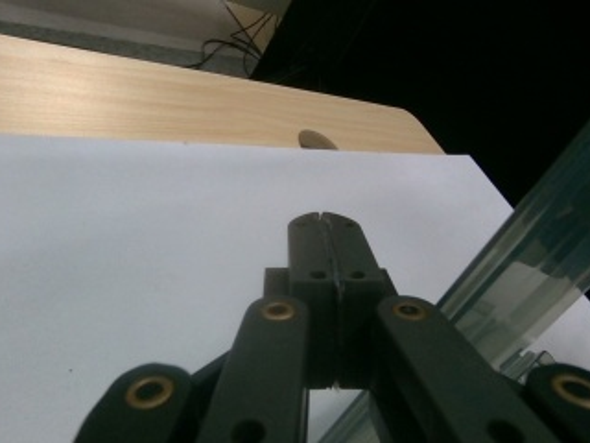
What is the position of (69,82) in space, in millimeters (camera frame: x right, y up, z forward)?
(-138, 85, 238)

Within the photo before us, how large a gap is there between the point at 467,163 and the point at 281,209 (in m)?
0.34

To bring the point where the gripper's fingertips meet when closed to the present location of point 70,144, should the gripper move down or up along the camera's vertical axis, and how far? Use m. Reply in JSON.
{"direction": "up", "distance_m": 0.044}

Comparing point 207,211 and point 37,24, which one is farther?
point 37,24

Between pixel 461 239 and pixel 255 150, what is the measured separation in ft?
0.68

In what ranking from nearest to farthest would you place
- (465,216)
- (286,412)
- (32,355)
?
1. (286,412)
2. (32,355)
3. (465,216)

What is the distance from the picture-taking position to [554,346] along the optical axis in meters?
0.33

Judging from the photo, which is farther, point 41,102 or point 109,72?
point 109,72

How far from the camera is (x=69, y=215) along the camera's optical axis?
0.16 meters

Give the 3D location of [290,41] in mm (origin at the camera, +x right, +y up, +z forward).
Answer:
(-15, 534, 1187)

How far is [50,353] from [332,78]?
4.186ft

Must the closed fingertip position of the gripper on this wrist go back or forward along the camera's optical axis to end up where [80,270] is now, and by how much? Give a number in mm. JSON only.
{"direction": "forward", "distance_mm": 40}

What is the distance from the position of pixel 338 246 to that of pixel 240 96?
0.27 metres

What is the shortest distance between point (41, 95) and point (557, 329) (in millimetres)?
430

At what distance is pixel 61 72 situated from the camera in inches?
9.42

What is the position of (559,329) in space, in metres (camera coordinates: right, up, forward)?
(0.233, -0.095, 0.358)

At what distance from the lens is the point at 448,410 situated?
0.05m

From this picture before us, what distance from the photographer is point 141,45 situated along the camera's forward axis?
5.059ft

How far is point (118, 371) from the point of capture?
0.14 meters

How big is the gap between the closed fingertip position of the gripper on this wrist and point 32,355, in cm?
10.1

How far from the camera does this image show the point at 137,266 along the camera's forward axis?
0.551 feet

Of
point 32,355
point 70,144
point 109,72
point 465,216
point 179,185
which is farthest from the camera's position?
point 465,216

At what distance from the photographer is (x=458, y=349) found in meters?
0.06

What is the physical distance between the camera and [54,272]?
0.15m

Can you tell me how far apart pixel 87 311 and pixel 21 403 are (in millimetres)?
36

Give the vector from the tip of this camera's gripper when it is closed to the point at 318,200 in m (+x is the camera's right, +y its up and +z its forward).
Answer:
(0.009, 0.022, 0.157)
